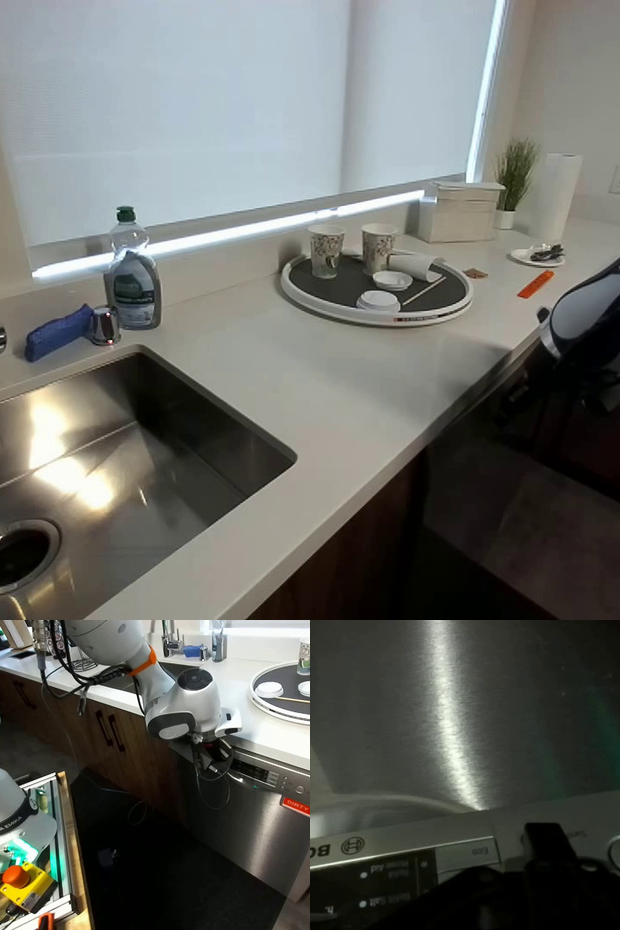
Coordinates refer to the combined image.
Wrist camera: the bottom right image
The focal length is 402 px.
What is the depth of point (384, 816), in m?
0.239
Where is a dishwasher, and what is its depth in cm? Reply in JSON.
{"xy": [377, 707], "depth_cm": 35.4}
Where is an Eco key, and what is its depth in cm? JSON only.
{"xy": [465, 854], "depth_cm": 18.5}
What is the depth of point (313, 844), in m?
0.201
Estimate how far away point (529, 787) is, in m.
0.246
